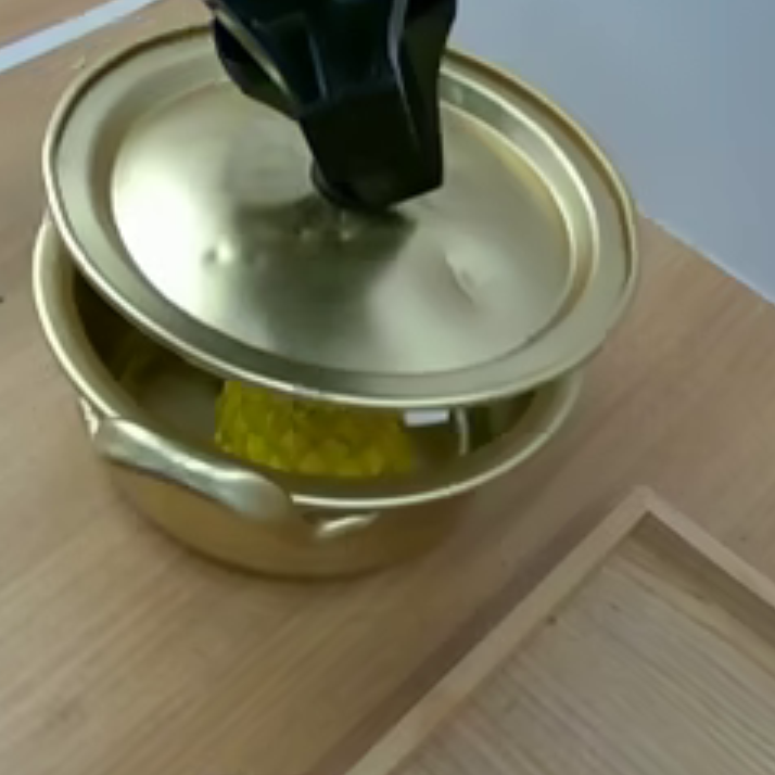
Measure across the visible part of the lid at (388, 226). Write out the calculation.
True size ≈ 16.5 cm
Edges: (51, 196), (632, 249)
Apparent size = √((632 - 51)² + (249 - 196)²) = 583 px
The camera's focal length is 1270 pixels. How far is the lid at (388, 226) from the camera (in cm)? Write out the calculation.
Depth = focal length × true size / apparent size = 1270 × 16.5 / 583 = 35.9 cm
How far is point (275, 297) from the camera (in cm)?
33.2
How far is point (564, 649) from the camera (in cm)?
39.2
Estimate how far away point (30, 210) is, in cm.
47.4
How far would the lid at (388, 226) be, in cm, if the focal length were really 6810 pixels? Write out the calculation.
Depth = focal length × true size / apparent size = 6810 × 16.5 / 583 = 192.7 cm
